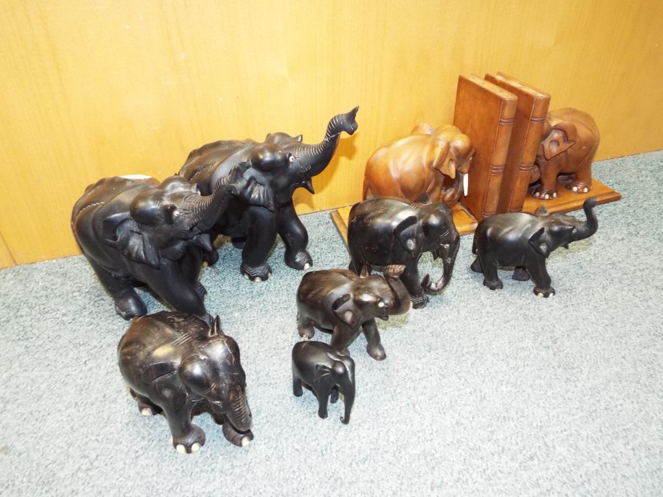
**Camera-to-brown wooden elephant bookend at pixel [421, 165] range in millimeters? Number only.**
712

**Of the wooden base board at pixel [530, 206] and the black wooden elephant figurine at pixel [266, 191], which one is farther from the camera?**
wooden base board

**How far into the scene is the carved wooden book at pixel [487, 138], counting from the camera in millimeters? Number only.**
750

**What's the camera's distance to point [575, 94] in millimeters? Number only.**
864

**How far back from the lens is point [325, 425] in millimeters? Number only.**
596

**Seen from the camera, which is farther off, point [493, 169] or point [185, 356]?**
point [493, 169]

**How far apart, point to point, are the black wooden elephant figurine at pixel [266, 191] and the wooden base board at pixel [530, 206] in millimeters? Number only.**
341

